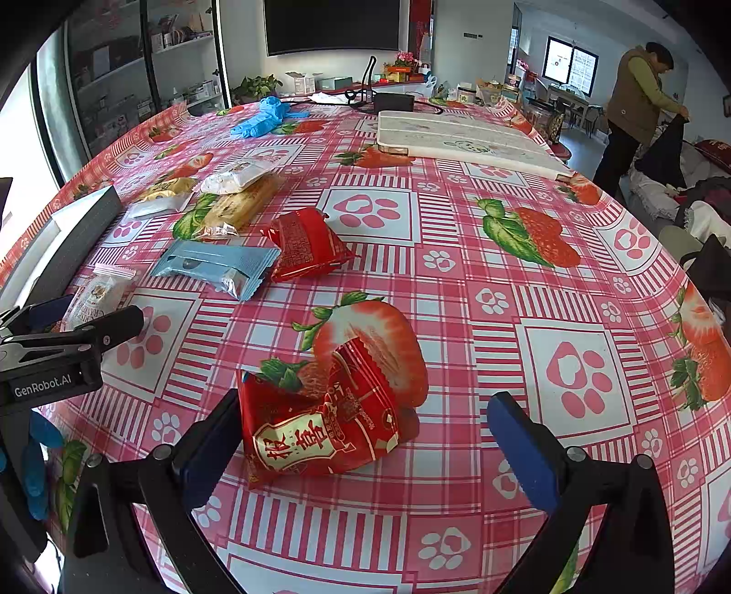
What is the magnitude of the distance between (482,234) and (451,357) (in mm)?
102

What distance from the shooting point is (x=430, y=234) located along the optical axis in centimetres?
18.0

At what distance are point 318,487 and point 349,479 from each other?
0.012 meters

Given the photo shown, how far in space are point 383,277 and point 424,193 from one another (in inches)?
3.99

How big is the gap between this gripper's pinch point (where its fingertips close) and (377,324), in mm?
32

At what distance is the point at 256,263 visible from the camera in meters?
0.149

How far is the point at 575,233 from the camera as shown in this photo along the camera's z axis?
0.193 m

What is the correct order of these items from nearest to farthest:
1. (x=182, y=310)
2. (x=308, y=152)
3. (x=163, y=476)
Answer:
(x=163, y=476)
(x=182, y=310)
(x=308, y=152)

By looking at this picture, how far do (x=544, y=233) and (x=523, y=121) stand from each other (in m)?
0.382

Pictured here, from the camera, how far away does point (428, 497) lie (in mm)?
89

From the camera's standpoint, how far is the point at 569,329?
0.134m

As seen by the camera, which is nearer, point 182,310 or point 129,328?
point 129,328

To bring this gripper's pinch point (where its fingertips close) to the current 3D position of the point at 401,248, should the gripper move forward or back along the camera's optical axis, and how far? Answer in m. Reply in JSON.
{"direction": "forward", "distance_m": 0.042}

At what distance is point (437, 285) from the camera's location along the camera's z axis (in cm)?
15.3

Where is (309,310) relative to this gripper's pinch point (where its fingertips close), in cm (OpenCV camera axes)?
(-3.1, -3.8, 1.3)

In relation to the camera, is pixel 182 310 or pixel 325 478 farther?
pixel 182 310

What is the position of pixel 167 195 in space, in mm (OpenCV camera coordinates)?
(-205, -120, 216)

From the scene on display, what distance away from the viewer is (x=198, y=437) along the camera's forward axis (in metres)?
0.068

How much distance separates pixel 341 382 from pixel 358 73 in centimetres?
317.8

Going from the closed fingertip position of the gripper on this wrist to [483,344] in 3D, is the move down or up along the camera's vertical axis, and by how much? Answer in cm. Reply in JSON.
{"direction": "up", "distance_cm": 2.1}

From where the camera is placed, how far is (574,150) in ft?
7.935

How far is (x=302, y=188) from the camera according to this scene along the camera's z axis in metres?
0.220

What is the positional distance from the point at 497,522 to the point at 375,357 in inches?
3.62

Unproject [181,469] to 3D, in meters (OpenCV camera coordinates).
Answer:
(-0.050, 0.042, 0.054)

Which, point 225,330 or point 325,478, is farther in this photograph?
point 225,330

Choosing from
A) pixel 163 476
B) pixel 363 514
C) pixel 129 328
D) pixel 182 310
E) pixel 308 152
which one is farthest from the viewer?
pixel 308 152

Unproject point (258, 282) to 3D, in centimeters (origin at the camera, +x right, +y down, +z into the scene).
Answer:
(-5.8, -1.6, 14.2)
